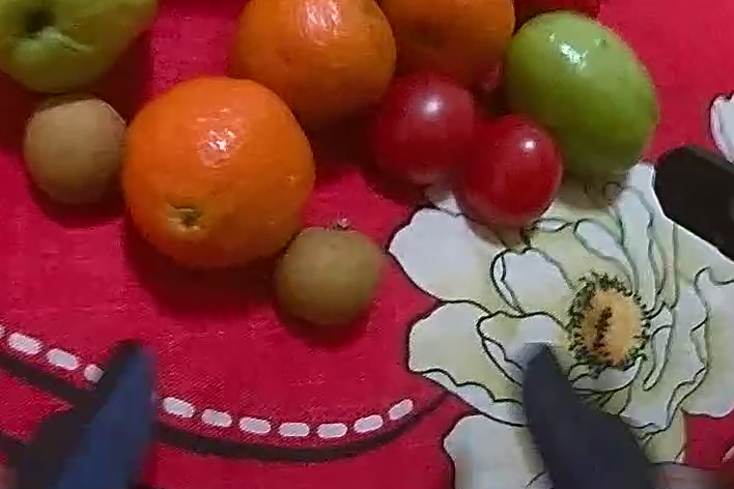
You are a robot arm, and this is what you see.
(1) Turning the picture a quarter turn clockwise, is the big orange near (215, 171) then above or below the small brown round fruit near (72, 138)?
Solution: below
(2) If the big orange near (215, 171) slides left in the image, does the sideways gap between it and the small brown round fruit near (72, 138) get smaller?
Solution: yes
